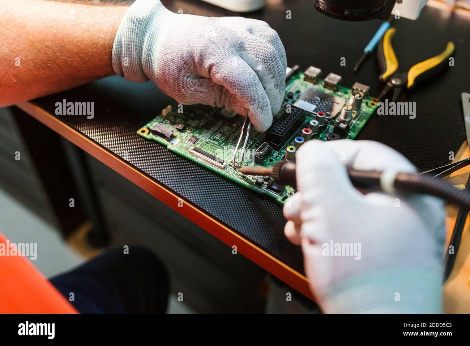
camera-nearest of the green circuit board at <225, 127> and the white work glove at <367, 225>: The white work glove
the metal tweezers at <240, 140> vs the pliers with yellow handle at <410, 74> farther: The pliers with yellow handle
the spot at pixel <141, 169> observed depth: 490 mm
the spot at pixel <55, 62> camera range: 537 mm
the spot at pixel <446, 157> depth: 506 mm
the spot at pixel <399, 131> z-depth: 530 mm
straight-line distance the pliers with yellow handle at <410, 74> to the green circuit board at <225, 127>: 217 mm
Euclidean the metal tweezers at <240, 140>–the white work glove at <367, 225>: 161 mm
